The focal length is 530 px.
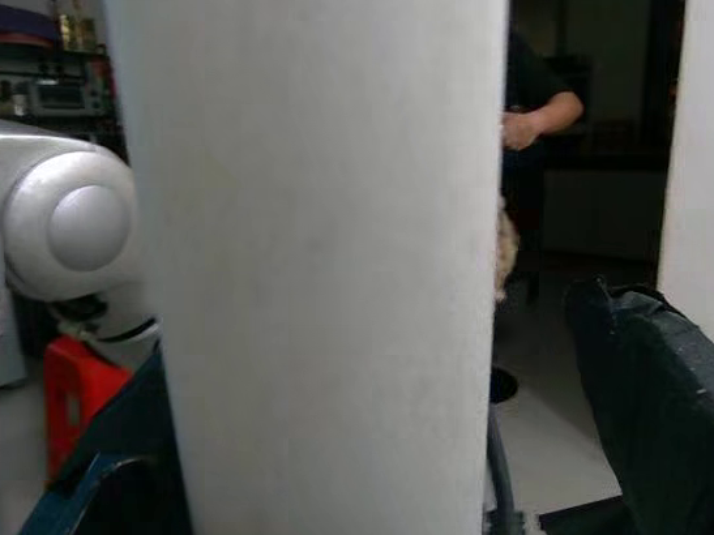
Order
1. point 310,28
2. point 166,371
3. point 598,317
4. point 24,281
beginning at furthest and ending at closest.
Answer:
point 24,281, point 598,317, point 166,371, point 310,28

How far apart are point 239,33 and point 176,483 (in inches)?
2.07

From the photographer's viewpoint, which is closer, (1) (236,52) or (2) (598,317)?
(1) (236,52)

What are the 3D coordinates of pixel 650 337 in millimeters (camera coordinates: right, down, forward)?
(40, 10, 71)

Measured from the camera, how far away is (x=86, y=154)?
253mm

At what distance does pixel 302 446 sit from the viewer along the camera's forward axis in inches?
2.13

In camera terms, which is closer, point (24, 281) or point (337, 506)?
point (337, 506)

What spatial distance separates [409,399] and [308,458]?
1.2 cm

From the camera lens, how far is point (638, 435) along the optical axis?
74 mm

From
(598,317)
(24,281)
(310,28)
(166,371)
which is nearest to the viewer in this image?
(310,28)

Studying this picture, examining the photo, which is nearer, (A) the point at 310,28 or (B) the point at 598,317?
(A) the point at 310,28

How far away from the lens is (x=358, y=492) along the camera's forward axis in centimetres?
5.6

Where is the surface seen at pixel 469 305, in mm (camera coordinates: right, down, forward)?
(11, 4, 53)

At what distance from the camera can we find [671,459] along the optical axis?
0.066 metres

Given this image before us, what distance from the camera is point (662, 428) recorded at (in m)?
0.068

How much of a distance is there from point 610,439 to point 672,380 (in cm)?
2.2

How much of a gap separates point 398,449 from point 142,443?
0.031m

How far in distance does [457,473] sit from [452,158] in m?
0.034

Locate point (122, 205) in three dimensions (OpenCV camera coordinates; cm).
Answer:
(-11.5, -3.1, 26.1)

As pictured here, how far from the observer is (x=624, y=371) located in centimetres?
7.6

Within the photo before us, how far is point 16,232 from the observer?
0.229 m

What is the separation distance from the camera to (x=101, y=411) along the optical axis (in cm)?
7.1

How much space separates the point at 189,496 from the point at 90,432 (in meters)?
0.016
